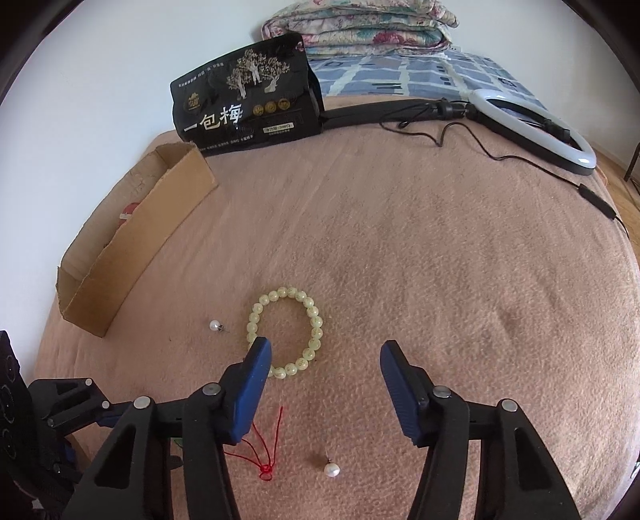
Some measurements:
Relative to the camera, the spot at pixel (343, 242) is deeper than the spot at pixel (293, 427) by 6.0 centimetres.
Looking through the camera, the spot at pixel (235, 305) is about 18.0 centimetres away.
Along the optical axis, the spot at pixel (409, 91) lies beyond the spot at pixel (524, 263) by 21.8 centimetres.
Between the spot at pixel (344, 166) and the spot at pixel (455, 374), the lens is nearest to the spot at pixel (455, 374).
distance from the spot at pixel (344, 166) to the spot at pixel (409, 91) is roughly 31.7 centimetres
